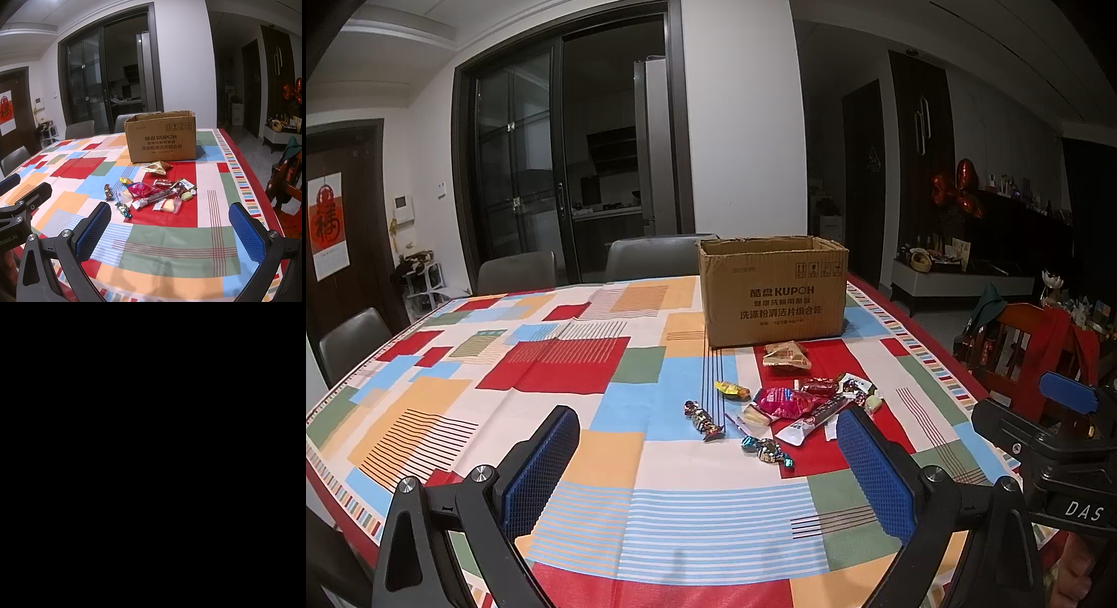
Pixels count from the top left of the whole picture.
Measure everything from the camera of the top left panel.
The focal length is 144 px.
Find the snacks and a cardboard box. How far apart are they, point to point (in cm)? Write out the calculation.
Snacks: pixel (159, 196), depth ≈ 32.9 cm
Cardboard box: pixel (161, 136), depth ≈ 45.8 cm
Gap across the image ≈ 16.0 cm
Depth gap = 45.8 - 32.9 = 12.9 cm
Distance = √(gap across the image² + depth gap²) = √(16.0² + 12.9²) = 20.6 cm
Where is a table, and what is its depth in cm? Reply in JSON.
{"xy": [172, 251], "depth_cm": 21.6}
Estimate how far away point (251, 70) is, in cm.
228.1
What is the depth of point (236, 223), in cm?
9.3
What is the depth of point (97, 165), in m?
0.53
